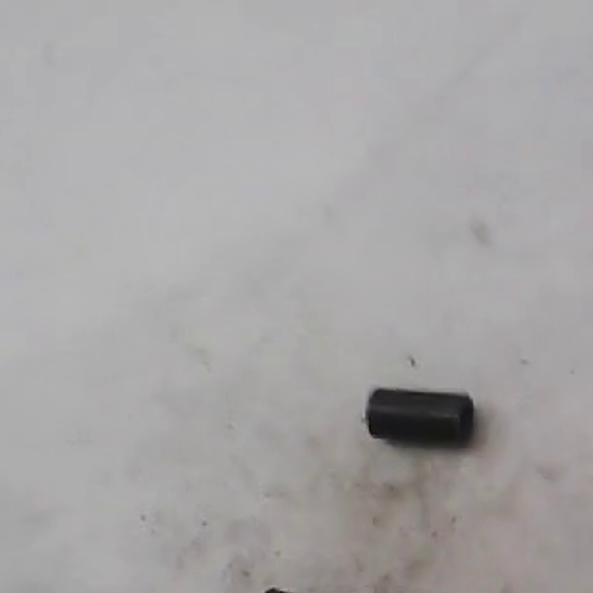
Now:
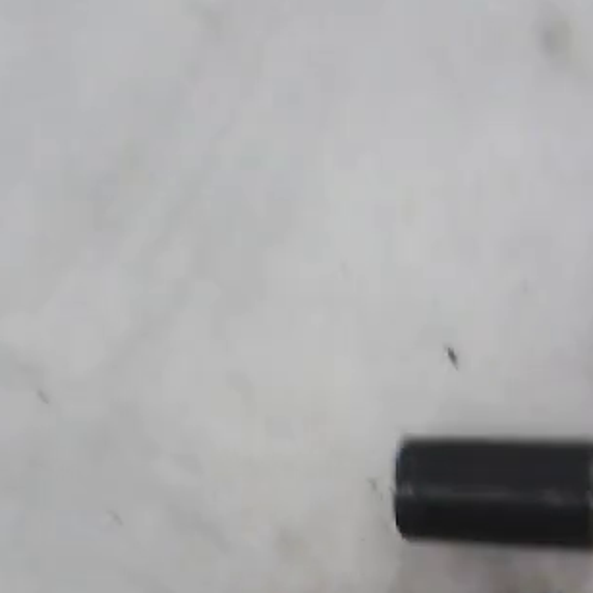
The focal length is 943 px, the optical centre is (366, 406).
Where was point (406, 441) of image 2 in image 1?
[376, 389]
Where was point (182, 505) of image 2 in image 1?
[259, 418]
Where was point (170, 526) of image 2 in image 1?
[250, 429]
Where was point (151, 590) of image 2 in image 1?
[233, 461]
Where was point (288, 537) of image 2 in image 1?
[311, 439]
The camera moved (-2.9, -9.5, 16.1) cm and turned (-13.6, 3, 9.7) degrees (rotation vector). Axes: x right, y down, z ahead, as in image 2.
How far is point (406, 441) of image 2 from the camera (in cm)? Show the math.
Same point in image 1: (376, 389)
Lens distortion: small
Without the rotation = (376, 389) rotated by (13.6, -3, -9.7) degrees = (304, 163)
Shift in y = 163 - 441 = -278 px
Pixels from centre = 163 - 406 = -243 px
Depth = (focal length * move down - pixels from centre * move ahead) / shift = (943 * (-9.5) - (-243) * 16.1) / (-278) = (-8958.5 - (-3912.3)) / (-278) = -5046.2 / (-278) = 18.2 cm
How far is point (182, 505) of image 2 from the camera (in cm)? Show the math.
Same point in image 1: (259, 418)
Lens distortion: small
Without the rotation = (259, 418) rotated by (13.6, -3, -9.7) degrees = (190, 214)
Shift in y = 214 - 505 = -291 px
Pixels from centre = 214 - 406 = -192 px
Depth = (focal length * move down - pixels from centre * move ahead) / shift = (943 * (-9.5) - (-192) * 16.1) / (-291) = (-8958.5 - (-3091.2)) / (-291) = -5867.3 / (-291) = 20.2 cm
